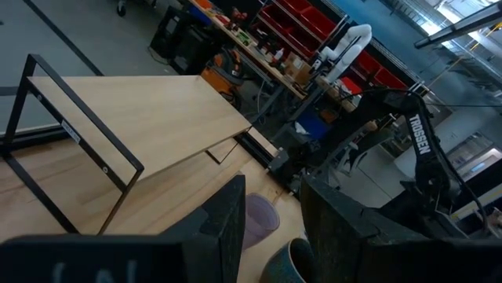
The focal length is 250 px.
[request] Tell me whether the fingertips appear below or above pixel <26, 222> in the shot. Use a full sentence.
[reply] The fingertips appear above pixel <26, 222> in the shot.
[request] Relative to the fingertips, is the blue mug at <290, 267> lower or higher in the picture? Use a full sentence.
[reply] In the picture, the blue mug at <290, 267> appears lower than the fingertips.
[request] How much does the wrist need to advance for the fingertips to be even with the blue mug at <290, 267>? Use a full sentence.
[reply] The axial distance from the jaws to the blue mug at <290, 267> is 23.6 centimeters.
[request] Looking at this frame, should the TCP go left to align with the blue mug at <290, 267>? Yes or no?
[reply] No.
